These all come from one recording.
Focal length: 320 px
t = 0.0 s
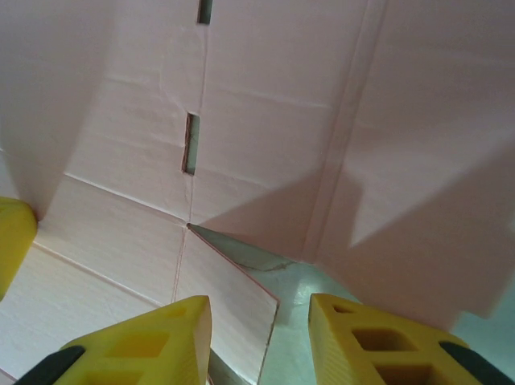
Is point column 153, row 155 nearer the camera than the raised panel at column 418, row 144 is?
No.
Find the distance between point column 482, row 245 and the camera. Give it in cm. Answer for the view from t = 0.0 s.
I'd say 7.8 centimeters.
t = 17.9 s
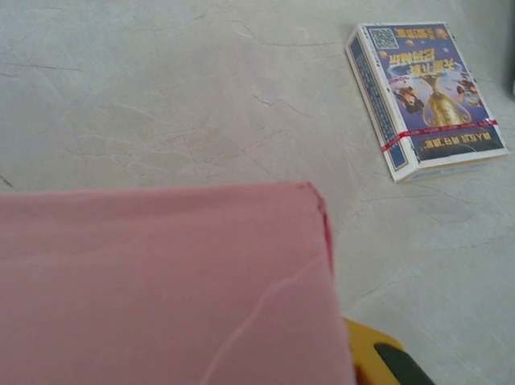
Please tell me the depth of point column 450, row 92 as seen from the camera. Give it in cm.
Roughly 16.6 centimeters from the viewpoint.
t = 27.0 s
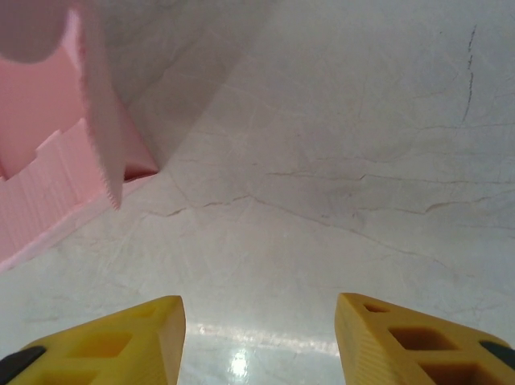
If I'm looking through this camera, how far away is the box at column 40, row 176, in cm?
15.8 centimeters from the camera.
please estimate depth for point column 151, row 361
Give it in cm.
The camera is 6.8 centimeters from point column 151, row 361.
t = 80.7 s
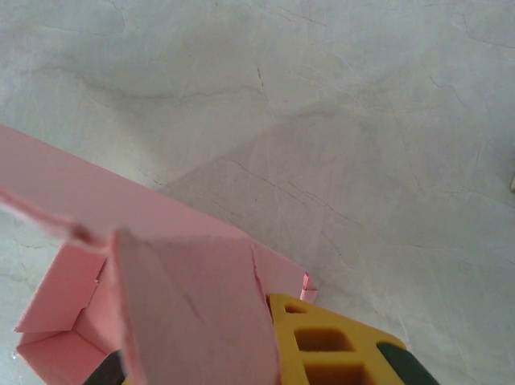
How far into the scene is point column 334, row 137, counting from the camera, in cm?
Looks like 21.2 centimeters.
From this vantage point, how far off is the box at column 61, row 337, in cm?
19.9 centimeters or so.
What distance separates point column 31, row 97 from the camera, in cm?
Roughly 31.8 centimeters.
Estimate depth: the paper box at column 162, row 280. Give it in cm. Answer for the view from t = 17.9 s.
Close to 11.4 centimeters.
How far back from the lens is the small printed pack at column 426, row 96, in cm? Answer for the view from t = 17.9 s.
Looks like 16.3 centimeters.
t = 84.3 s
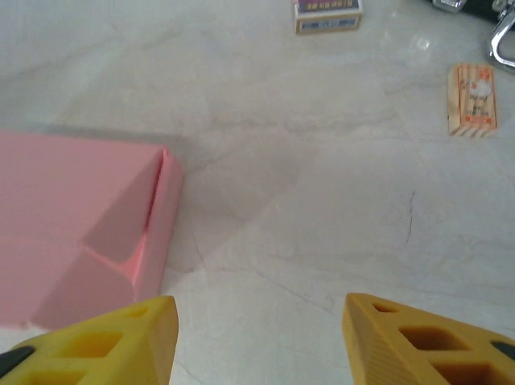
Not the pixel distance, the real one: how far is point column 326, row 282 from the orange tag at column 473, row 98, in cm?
I'd say 18.6 centimeters.
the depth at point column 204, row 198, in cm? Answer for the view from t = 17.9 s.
The depth is 13.6 centimeters.
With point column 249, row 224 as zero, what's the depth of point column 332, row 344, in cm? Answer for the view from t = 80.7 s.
Looks like -14.0 centimeters.
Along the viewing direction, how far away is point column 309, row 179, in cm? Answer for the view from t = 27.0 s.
It's about 16.9 centimeters away.
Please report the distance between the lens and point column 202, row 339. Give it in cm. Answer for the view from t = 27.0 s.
Depth: 18.4 centimeters.
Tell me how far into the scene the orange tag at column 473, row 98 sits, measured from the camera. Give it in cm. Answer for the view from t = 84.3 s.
It's about 24.7 centimeters away.
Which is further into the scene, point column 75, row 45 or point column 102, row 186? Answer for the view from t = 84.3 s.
I'd go with point column 75, row 45.
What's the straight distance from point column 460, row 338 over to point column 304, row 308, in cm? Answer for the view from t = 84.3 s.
My estimate is 16.6 centimeters.
